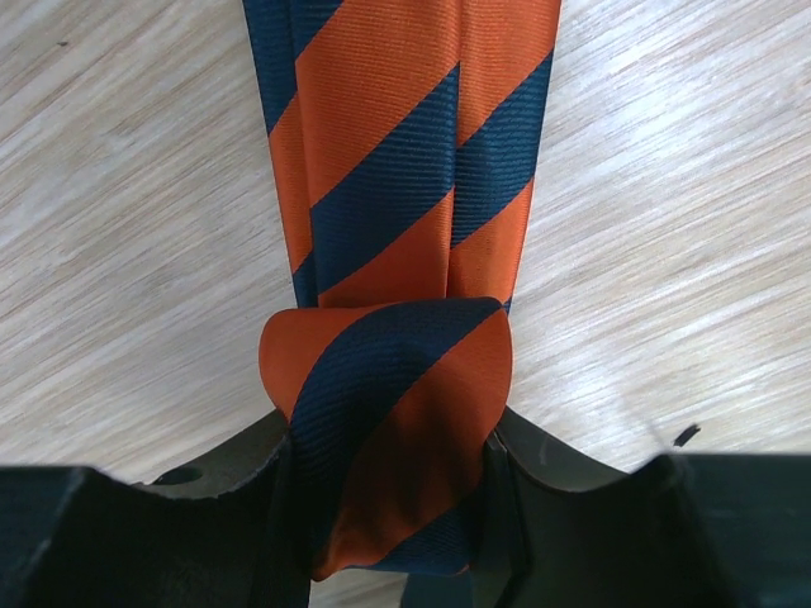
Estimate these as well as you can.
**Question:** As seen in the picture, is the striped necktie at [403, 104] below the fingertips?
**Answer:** No.

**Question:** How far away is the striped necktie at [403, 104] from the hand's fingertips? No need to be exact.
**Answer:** About 8 cm from the striped necktie at [403, 104].

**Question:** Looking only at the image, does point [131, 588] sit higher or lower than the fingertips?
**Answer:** In the image, point [131, 588] appears lower than the fingertips.

